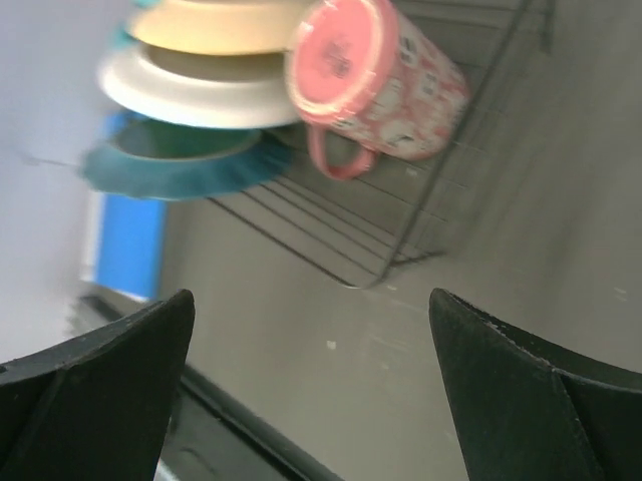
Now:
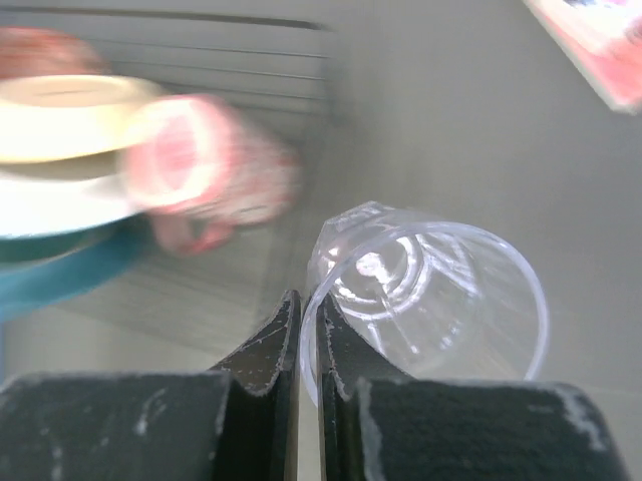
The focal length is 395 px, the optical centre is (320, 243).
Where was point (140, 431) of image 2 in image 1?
on the gripper
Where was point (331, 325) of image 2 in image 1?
on the gripper
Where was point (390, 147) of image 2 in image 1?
[600, 78]
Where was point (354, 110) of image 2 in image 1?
[554, 27]
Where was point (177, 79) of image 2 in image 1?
out of view
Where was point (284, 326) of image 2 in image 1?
on the gripper
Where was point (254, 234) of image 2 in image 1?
[395, 178]
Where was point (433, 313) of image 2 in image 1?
out of view
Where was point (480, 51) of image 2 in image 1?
out of view
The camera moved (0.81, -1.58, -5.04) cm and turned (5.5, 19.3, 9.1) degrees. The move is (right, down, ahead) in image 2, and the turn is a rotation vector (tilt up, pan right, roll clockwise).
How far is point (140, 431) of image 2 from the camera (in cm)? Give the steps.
Match in image 1: it moves with the camera, so can't triangulate
Depth ≈ 3.1 cm
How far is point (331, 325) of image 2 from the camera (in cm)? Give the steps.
Match in image 1: it moves with the camera, so can't triangulate
Depth ≈ 10.4 cm
